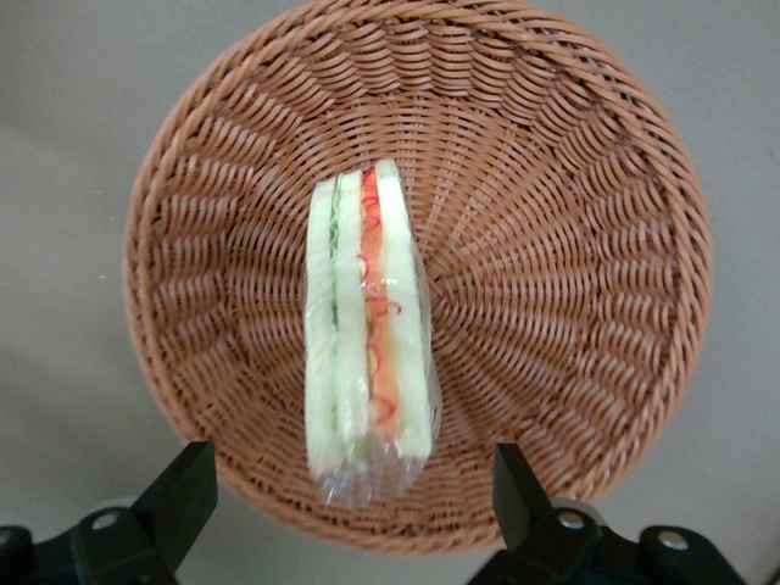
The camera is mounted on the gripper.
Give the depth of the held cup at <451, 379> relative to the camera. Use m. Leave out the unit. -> not in this picture
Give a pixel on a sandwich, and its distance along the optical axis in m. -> <365, 328>, 0.194 m
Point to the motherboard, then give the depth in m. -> not in this picture
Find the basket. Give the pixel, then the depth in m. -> <573, 243>, 0.264 m
